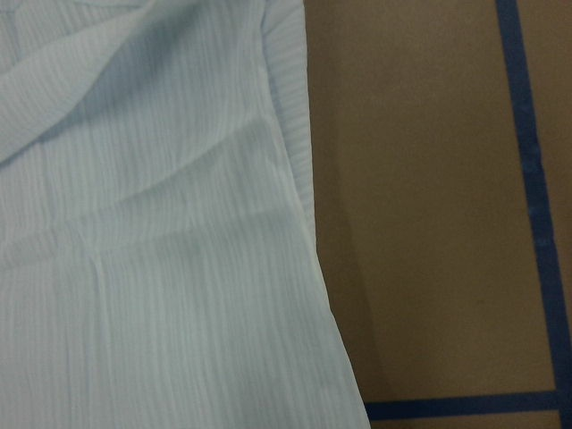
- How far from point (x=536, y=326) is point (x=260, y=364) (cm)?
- 14.2 centimetres
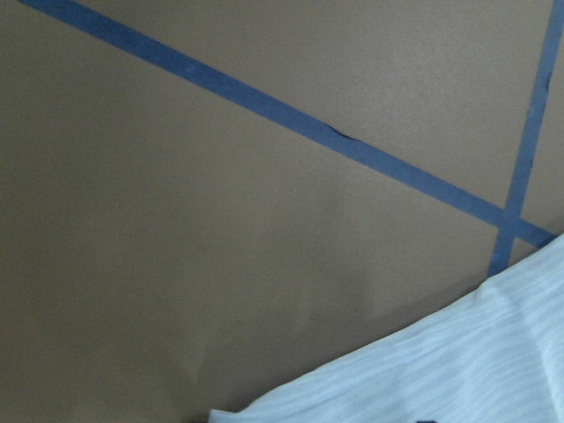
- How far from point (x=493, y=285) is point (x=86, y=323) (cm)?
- 17.4 centimetres
